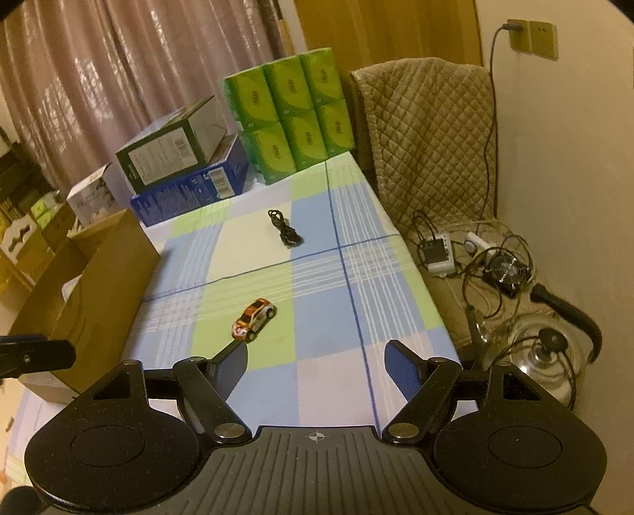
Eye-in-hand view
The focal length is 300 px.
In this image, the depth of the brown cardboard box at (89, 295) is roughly 34.4 cm.
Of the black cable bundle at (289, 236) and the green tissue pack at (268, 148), the green tissue pack is taller.
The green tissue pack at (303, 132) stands 12.4 cm high.
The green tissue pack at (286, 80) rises 25.1 cm from the work surface.
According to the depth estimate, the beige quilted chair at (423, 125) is 68.2 cm from the camera.
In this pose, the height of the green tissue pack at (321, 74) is 26.0 cm.
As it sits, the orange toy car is 2.2 cm tall.
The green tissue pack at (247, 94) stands 25.2 cm high.
